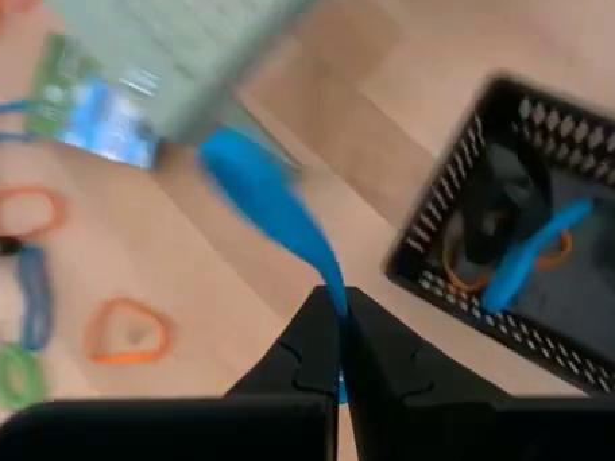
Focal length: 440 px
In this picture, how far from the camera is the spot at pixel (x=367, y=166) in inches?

10.9

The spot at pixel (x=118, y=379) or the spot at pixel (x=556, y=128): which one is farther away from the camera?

spot at pixel (x=118, y=379)

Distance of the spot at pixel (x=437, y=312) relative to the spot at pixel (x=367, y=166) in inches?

3.8

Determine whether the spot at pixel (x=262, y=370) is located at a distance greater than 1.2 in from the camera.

yes

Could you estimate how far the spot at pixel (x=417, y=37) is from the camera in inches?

10.7

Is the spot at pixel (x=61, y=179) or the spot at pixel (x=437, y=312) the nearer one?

spot at pixel (x=437, y=312)

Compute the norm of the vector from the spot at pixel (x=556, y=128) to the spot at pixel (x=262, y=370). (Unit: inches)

8.3

